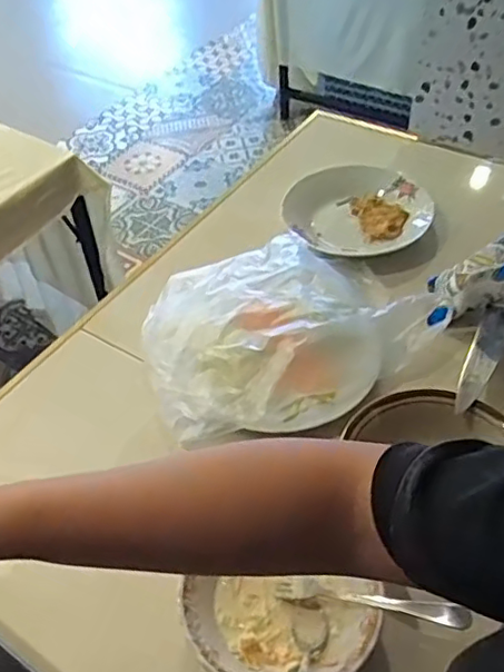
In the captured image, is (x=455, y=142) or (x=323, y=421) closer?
(x=323, y=421)

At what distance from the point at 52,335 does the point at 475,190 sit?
4.685ft

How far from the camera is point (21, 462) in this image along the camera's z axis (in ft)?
2.382

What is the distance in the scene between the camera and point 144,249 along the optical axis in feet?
8.143

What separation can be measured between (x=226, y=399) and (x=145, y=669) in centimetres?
27.4

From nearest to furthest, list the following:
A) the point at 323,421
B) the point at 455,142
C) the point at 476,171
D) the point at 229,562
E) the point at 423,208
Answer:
1. the point at 229,562
2. the point at 323,421
3. the point at 423,208
4. the point at 476,171
5. the point at 455,142

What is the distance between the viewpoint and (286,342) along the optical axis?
70.1 cm

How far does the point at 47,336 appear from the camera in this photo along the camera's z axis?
2.134 m

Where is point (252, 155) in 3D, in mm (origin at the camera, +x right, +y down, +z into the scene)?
(-2, -759, 2873)

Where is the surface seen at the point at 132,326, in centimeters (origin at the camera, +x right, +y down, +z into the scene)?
(-15.2, -1.1, 84.2)

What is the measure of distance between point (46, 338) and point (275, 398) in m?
1.593

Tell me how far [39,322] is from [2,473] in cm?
155.0

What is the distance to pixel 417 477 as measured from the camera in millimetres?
330

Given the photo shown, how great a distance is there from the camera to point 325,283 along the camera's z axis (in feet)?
2.565

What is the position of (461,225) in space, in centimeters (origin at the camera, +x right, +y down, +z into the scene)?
(40.8, -21.4, 133.1)

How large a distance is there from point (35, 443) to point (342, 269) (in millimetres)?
426

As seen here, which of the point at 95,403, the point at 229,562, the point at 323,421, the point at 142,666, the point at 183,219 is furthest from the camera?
the point at 183,219

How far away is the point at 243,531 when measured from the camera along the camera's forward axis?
359mm

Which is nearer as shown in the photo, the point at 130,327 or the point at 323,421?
the point at 323,421

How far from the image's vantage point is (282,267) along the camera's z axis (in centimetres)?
79.8

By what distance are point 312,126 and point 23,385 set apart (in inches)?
26.33

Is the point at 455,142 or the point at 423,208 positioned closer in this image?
the point at 423,208

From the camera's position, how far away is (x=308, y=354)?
0.693 metres
